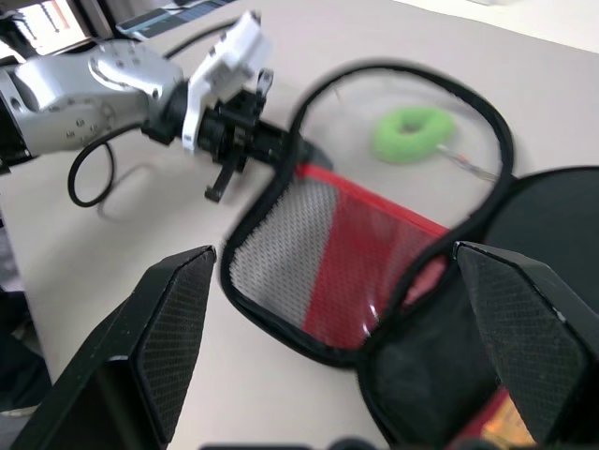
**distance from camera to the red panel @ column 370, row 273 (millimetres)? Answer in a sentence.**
The camera is separated from the red panel @ column 370, row 273 by 260 millimetres.

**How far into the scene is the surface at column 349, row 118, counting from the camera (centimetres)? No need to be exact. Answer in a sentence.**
The camera is separated from the surface at column 349, row 118 by 37 centimetres.

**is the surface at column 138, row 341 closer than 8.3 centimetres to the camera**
yes

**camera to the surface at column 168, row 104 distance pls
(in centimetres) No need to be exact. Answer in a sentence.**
Looking through the camera, the surface at column 168, row 104 is about 30 centimetres away.

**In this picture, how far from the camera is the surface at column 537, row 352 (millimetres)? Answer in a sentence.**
Along the camera's viewing axis, the surface at column 537, row 352 is 70 millimetres out.

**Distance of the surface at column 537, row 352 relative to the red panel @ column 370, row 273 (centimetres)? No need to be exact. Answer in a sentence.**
The actual distance between the red panel @ column 370, row 273 and the surface at column 537, row 352 is close to 19 centimetres.

